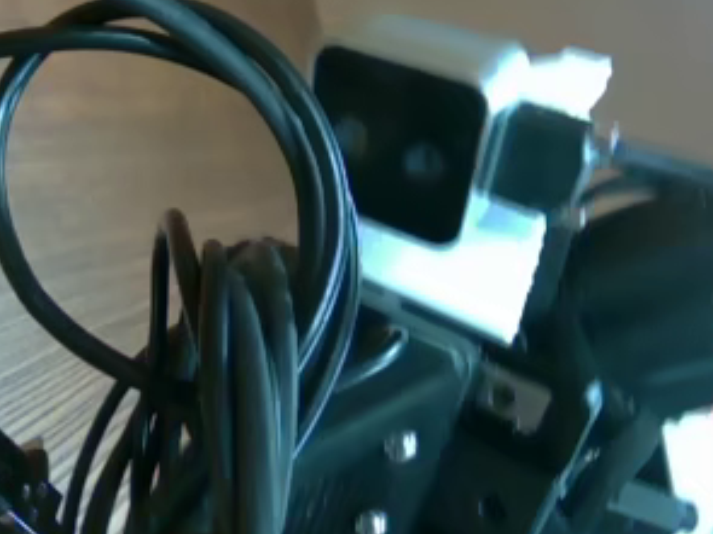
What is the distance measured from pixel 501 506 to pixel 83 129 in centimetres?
35.0

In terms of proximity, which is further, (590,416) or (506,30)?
(506,30)

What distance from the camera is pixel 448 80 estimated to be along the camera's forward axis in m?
0.157

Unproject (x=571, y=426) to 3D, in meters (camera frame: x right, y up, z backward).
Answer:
(0.049, -0.037, -0.189)

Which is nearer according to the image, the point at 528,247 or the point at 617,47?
the point at 528,247

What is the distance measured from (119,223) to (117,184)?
0.081ft

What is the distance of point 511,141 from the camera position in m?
0.162

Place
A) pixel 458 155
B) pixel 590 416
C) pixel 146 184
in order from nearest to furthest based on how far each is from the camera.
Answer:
1. pixel 458 155
2. pixel 590 416
3. pixel 146 184

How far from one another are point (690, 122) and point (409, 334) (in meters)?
0.803

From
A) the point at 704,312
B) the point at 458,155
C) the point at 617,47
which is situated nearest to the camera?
the point at 458,155

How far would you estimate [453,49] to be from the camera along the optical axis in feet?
0.541

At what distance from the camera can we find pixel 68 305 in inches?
16.22

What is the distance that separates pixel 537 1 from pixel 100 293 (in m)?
0.634

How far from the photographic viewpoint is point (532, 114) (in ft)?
0.527

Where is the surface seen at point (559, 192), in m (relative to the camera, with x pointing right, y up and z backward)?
(0.040, 0.015, -0.164)

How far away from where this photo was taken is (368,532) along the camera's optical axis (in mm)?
182

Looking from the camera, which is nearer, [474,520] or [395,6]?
[474,520]

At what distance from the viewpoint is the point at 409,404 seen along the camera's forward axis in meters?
0.170

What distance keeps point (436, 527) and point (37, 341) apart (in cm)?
26.2

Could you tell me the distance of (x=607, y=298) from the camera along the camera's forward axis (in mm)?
224

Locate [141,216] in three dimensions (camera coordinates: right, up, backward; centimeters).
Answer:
(-14.0, 3.3, -49.7)

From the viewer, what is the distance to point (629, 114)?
0.894 metres

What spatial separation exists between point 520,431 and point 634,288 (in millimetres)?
55
